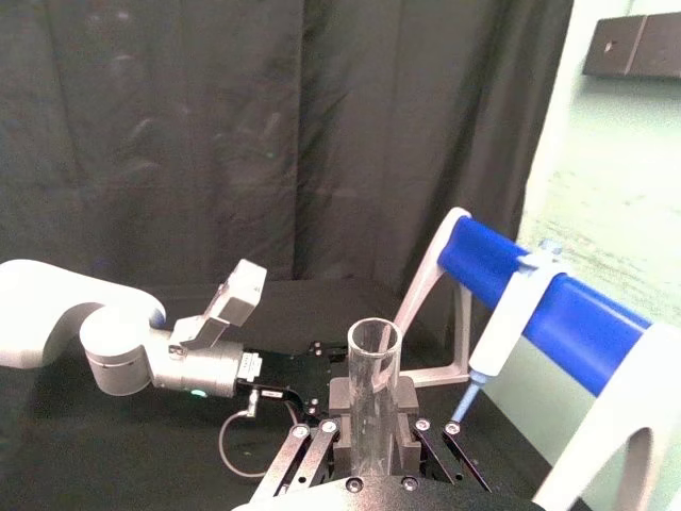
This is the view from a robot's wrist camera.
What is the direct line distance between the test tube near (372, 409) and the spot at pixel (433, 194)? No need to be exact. 30 in.
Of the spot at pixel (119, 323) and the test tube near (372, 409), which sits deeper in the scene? The spot at pixel (119, 323).
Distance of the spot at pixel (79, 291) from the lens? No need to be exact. 17 in.
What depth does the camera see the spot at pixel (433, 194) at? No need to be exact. 34 in.
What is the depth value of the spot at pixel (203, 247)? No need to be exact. 32 in.
